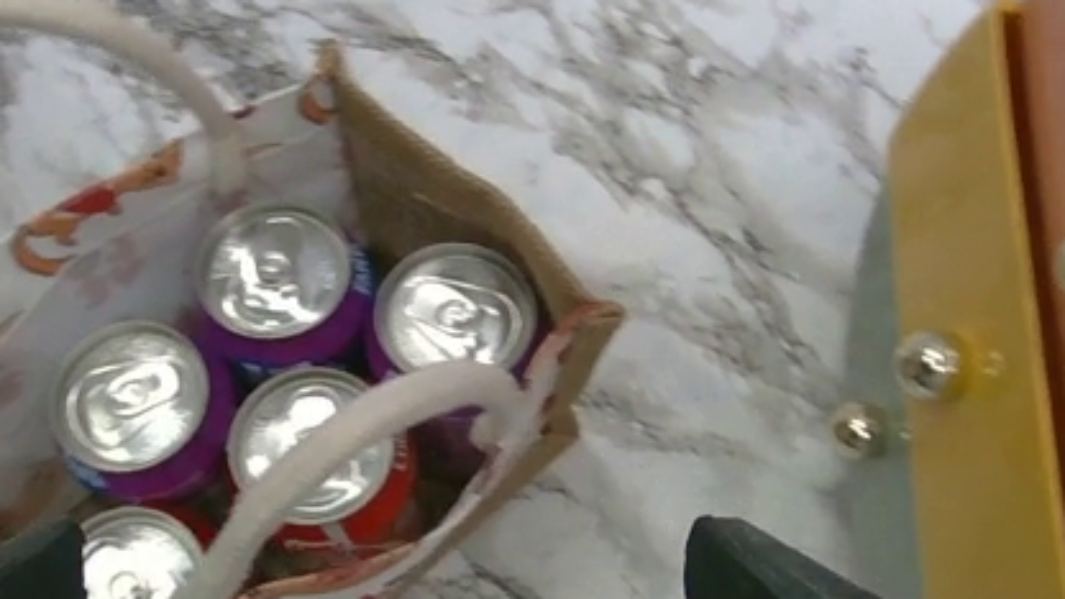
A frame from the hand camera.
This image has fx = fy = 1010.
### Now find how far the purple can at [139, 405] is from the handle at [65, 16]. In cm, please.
13.1 cm.

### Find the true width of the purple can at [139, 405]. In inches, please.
2.4 in.

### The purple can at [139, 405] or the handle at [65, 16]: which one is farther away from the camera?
The purple can.

